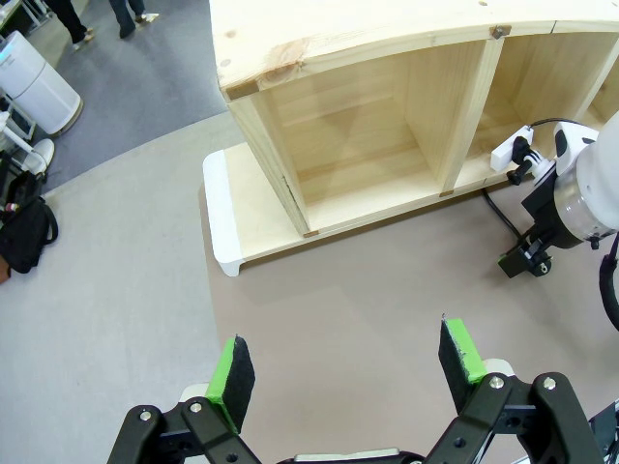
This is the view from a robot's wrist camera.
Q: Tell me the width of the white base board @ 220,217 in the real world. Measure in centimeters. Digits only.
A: 3.8
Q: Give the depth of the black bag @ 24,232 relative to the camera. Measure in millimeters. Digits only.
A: 689
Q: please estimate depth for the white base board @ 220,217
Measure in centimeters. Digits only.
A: 50.4
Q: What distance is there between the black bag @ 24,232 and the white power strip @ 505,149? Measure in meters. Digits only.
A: 1.017
